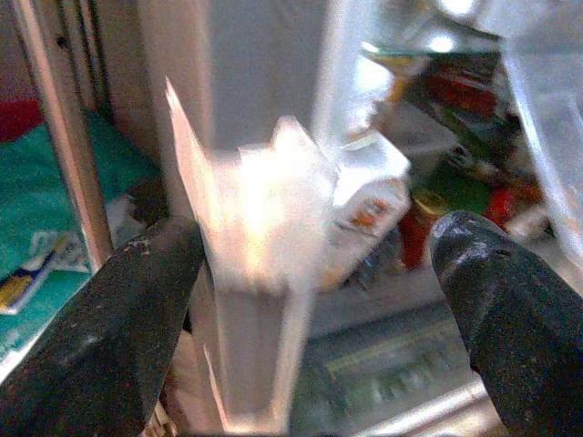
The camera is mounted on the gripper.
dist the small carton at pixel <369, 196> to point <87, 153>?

20.8 cm

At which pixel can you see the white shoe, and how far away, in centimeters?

no white shoe in view

